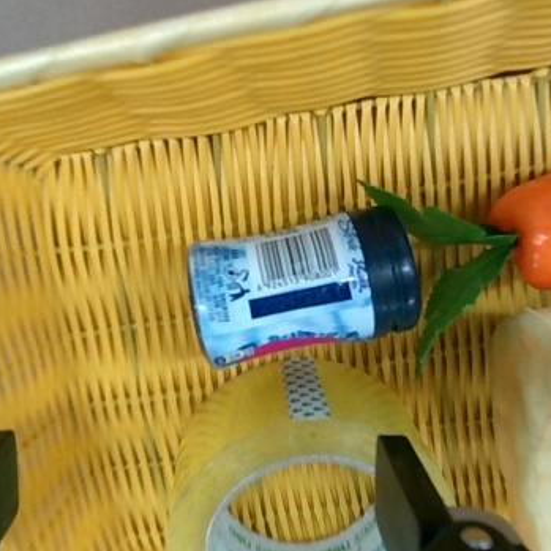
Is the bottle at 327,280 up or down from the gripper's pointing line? To aim directly at the bottle at 327,280, the end effector must shift, in its own frame, up.
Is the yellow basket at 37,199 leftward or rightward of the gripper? Left, I think.
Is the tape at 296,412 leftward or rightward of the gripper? Right, I think.
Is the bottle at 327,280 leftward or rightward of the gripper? Right, I think.
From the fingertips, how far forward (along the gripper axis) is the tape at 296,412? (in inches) 2.2 in or so.
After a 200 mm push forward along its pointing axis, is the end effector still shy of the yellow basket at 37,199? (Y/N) N
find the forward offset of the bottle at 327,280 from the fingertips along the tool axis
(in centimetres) 5.0 cm.
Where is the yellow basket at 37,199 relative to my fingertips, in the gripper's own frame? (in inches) Move 2.8 in left, 2.4 in up and 3.5 in forward.
